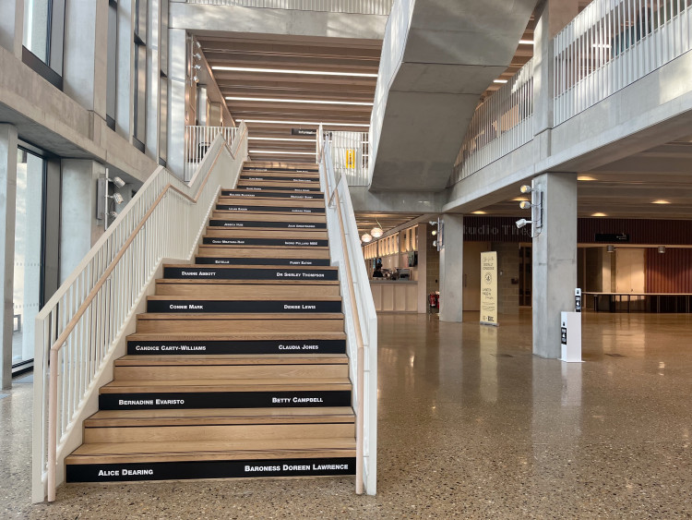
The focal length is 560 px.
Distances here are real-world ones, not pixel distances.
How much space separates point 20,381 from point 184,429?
3.90 meters

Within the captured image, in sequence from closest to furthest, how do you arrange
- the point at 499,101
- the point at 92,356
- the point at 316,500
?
the point at 316,500, the point at 92,356, the point at 499,101

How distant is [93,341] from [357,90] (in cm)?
1590

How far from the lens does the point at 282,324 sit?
16.4 ft

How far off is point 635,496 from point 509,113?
7587 mm

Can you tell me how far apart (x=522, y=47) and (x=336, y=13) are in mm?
4928

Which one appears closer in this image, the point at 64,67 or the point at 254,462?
the point at 254,462

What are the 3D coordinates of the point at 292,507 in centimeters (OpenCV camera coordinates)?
(-30, 139, 311)

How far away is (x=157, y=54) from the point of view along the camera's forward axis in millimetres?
12211

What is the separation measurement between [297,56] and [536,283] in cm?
1011

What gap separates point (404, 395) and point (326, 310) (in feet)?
4.33

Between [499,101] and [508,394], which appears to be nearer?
[508,394]

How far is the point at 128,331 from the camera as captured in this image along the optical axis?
465cm

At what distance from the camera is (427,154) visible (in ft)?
37.4

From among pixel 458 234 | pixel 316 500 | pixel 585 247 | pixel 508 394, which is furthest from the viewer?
pixel 585 247

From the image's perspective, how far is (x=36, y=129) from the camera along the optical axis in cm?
642

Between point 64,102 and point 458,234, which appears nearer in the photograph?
point 64,102

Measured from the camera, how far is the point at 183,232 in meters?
6.33

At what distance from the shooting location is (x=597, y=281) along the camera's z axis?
816 inches

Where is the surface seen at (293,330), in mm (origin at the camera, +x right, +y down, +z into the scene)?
(-467, 629, 4980)

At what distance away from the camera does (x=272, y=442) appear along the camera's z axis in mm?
3721

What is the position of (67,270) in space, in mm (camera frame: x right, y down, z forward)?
(-3978, 145, 7945)

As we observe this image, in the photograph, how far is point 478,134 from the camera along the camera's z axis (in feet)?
36.5
